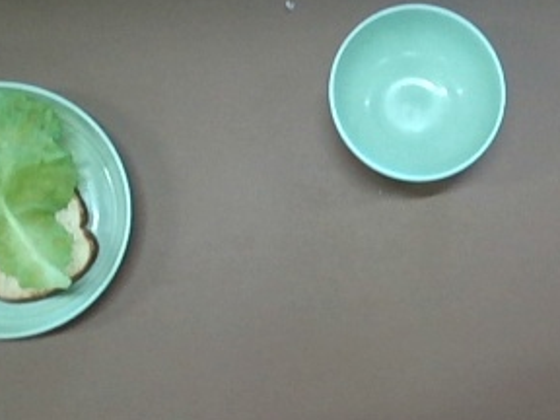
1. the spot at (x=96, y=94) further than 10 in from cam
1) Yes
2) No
1) Yes
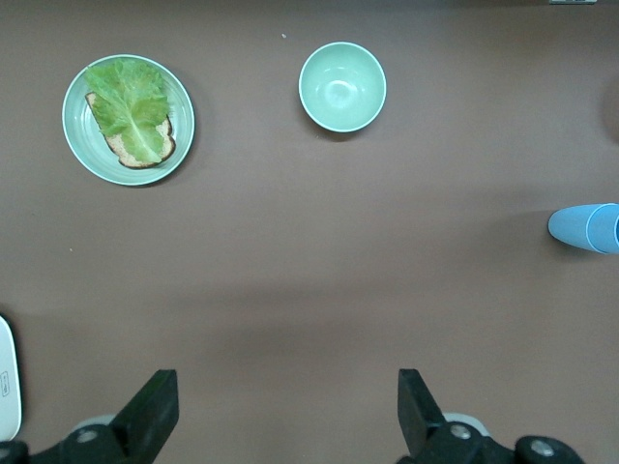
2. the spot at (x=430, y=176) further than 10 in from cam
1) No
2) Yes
2) Yes
